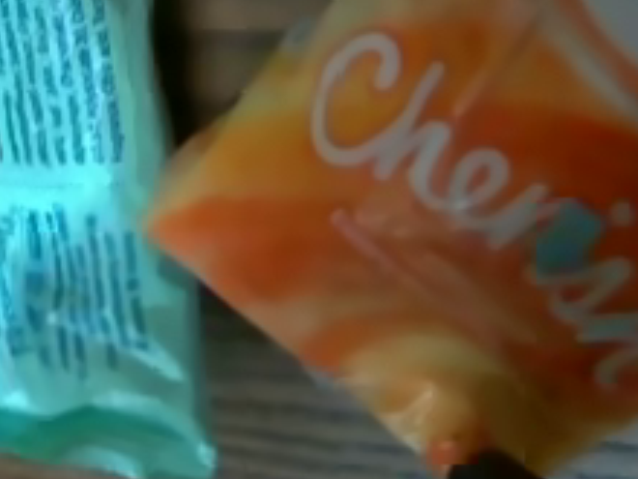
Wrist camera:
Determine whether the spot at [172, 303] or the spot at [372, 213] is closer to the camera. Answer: The spot at [372, 213].
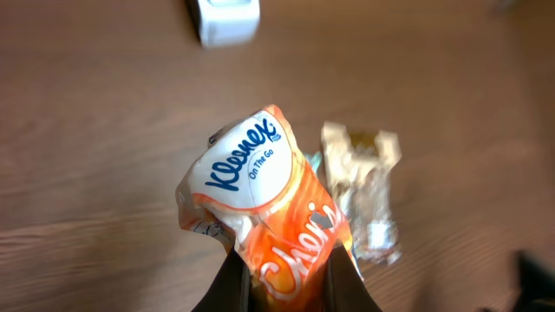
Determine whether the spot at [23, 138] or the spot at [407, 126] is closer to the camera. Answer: The spot at [23, 138].
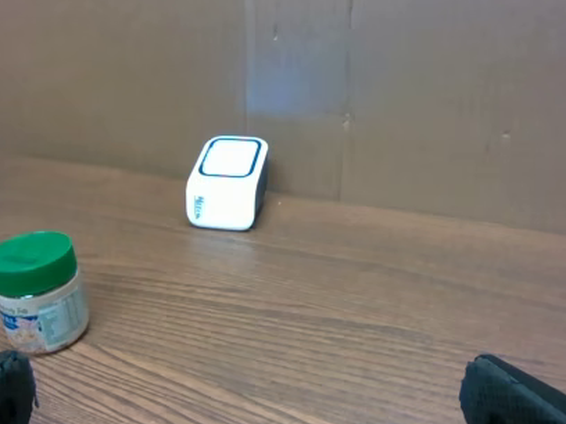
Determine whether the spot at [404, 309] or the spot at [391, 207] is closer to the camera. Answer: The spot at [404, 309].
